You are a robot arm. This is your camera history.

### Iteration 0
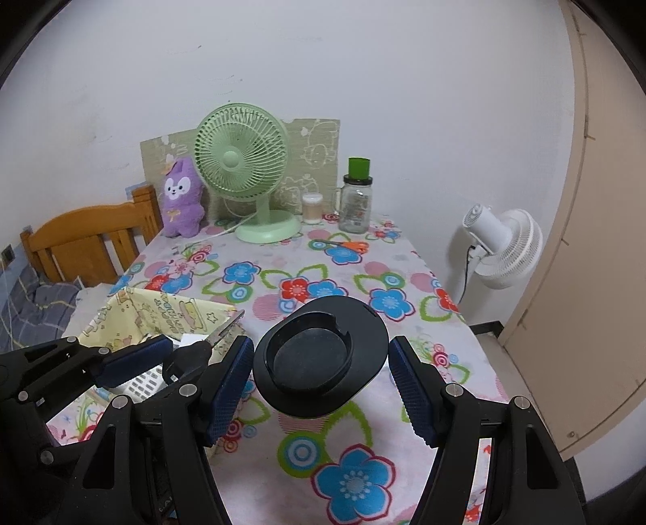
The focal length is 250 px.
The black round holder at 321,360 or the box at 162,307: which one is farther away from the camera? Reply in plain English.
Comparing the box at 162,307 and the black round holder at 321,360, the more distant object is the box.
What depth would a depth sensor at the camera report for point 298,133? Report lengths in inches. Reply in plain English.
Point 298,133 appears at a camera distance of 23.4 in.

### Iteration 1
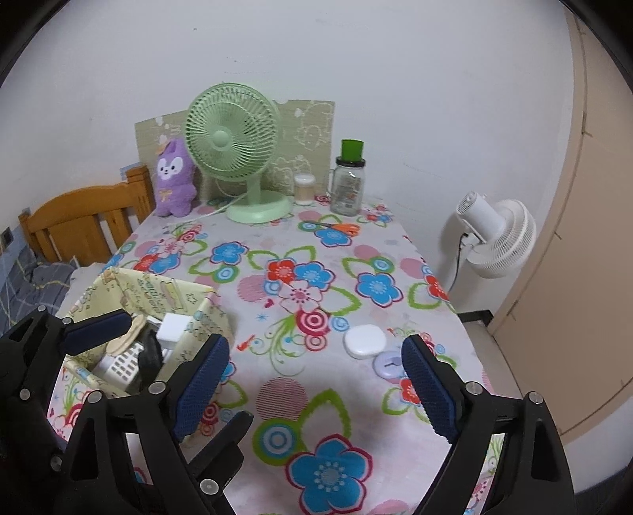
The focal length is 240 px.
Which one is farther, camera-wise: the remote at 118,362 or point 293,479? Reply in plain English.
Checking the remote at 118,362 against point 293,479, the farther from the camera turns out to be the remote at 118,362.
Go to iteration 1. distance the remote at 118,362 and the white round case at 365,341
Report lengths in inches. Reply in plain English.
Measured point to point, the remote at 118,362 and the white round case at 365,341 are 12.8 in apart.
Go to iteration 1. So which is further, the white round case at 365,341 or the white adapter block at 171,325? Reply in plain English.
Checking the white round case at 365,341 against the white adapter block at 171,325, the farther from the camera turns out to be the white round case.

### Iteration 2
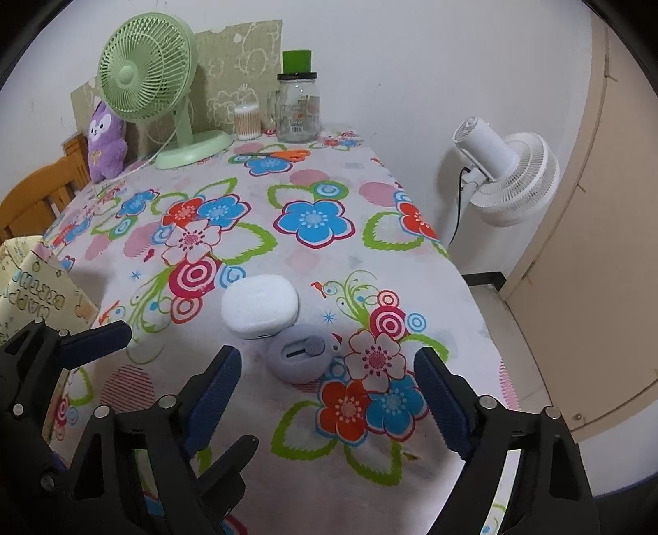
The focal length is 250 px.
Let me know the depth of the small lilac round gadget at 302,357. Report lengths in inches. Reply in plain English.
From the viewpoint of this photo, the small lilac round gadget at 302,357 is 5.9 in away.
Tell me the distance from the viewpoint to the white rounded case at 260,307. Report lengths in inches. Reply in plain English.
From the viewpoint of this photo, the white rounded case at 260,307 is 6.4 in away.
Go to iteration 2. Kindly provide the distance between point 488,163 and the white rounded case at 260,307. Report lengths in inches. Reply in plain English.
Straight-line distance, point 488,163 to the white rounded case at 260,307: 23.3 in.
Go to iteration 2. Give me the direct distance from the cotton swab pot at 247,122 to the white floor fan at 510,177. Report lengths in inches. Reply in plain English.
In the real scene, the cotton swab pot at 247,122 and the white floor fan at 510,177 are separated by 23.6 in, point to point.
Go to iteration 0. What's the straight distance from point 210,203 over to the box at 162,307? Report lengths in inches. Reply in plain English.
The real-world distance between point 210,203 and the box at 162,307 is approximately 19.6 in.
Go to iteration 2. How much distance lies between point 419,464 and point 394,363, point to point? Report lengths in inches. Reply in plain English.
The actual distance between point 419,464 and point 394,363 is close to 2.7 in.
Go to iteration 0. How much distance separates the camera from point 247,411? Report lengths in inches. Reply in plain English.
Judging by eye, point 247,411 is 10.0 in from the camera.
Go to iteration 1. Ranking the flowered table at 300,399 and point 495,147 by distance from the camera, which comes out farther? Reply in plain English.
Of the flowered table at 300,399 and point 495,147, the one farther from the camera is point 495,147.
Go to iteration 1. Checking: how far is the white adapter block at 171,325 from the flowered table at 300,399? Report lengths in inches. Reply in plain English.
The direct distance between the white adapter block at 171,325 and the flowered table at 300,399 works out to 6.7 in.
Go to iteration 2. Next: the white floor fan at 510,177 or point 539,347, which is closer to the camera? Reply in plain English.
Of the two, the white floor fan at 510,177 and point 539,347, the one nearest the camera is the white floor fan at 510,177.
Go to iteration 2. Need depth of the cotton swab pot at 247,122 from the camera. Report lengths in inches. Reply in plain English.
The distance between the lens and the cotton swab pot at 247,122 is 17.0 in.
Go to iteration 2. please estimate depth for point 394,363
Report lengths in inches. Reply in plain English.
Point 394,363 appears at a camera distance of 6.1 in.
